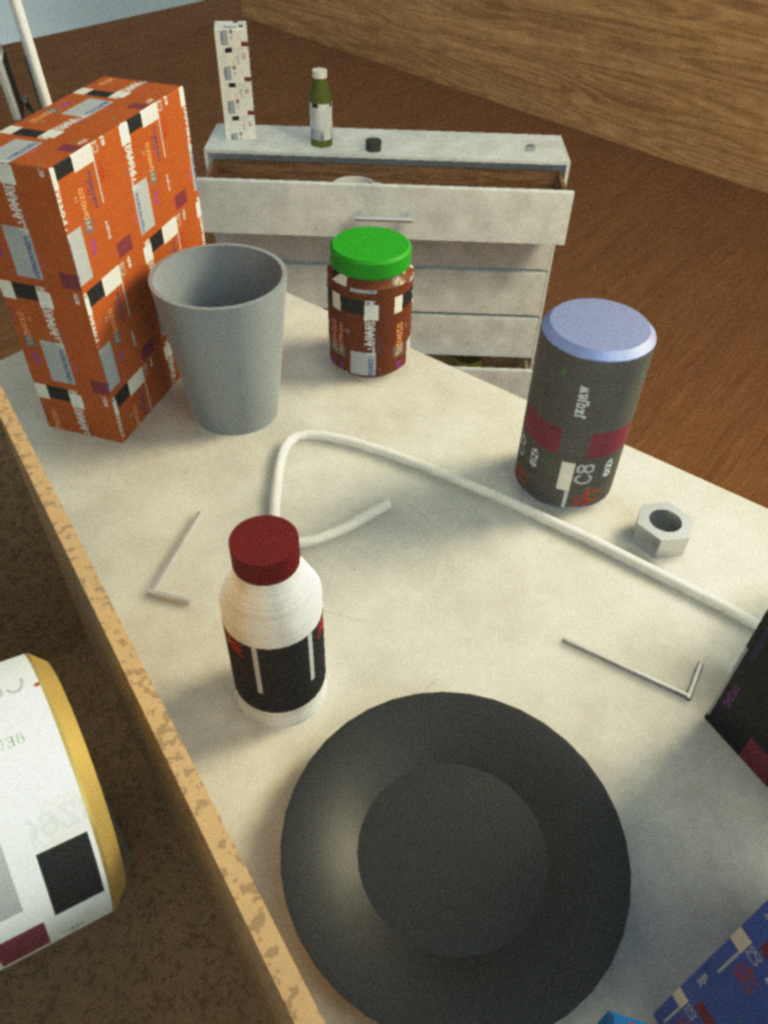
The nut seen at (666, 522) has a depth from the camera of 50.1 centimetres.
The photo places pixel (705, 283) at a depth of 254.4 centimetres.
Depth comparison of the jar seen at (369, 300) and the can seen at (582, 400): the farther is the jar.
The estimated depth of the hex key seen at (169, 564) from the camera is 47.0 centimetres.
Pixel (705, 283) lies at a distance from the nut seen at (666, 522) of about 234.2 centimetres.
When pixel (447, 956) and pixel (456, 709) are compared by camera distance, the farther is pixel (456, 709).
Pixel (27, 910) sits 18.2 centimetres from the camera.
